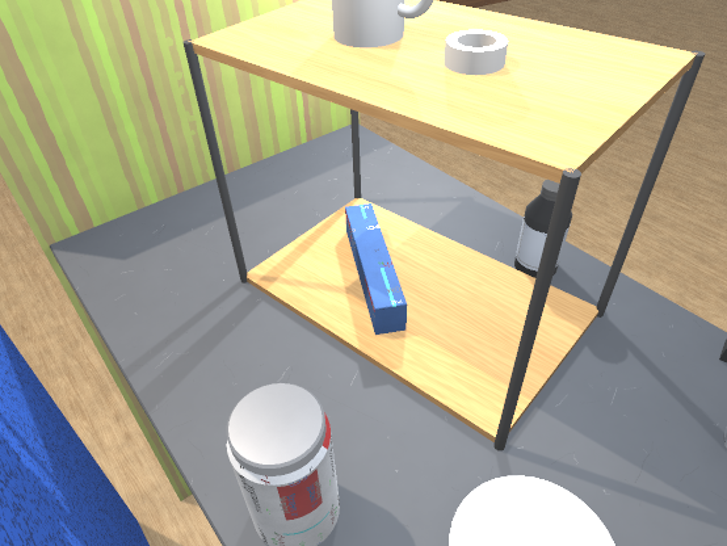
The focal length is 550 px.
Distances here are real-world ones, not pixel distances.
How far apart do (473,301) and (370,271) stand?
137mm

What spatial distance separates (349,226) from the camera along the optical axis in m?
0.761

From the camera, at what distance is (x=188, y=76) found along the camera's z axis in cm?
83.1

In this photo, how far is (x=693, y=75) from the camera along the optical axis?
486 mm

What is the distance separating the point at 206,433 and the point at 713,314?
1.789 m

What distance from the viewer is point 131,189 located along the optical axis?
34.09 inches

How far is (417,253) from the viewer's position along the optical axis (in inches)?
30.40

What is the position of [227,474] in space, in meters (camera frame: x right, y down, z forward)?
(-0.135, 0.201, 0.543)

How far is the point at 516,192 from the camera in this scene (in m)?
2.358

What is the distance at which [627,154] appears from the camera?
8.395ft

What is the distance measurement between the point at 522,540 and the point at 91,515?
566mm

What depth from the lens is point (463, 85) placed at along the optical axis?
1.461 feet

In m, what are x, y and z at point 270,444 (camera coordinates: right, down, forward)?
(-0.068, 0.125, 0.400)

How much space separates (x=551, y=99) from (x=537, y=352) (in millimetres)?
313

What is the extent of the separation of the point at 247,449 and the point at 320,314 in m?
0.304

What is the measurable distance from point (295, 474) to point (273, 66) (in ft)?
1.126

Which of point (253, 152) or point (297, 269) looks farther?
point (253, 152)

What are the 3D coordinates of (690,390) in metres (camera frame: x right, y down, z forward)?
(0.355, 0.128, 0.604)

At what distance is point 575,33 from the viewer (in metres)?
0.523
